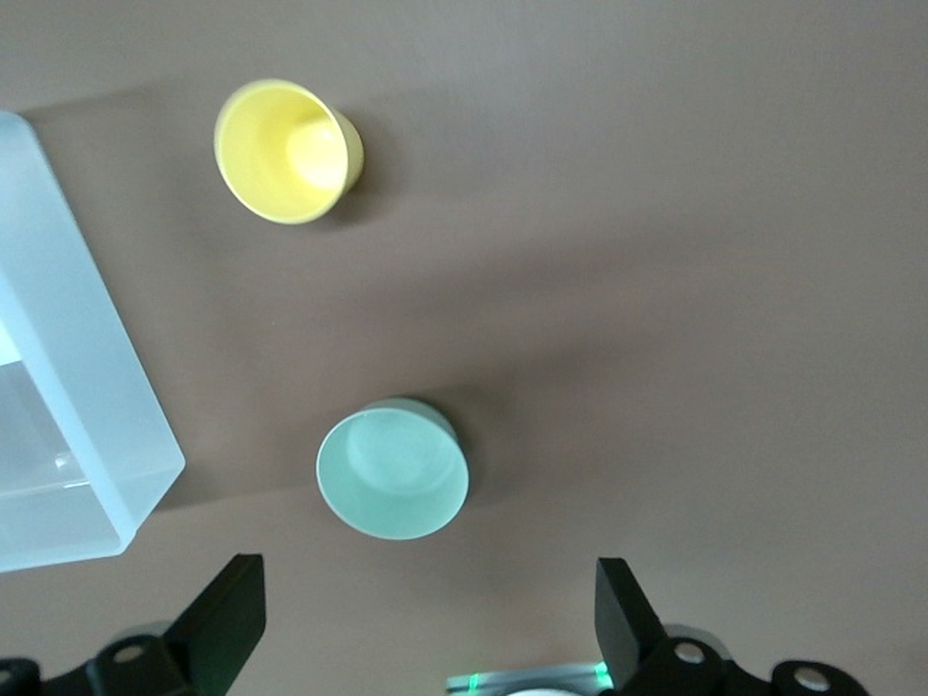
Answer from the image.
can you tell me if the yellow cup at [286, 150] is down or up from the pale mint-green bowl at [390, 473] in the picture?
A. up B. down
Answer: A
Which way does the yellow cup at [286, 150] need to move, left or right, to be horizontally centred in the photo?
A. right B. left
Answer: A
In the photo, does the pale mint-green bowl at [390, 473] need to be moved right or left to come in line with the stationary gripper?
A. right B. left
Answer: A
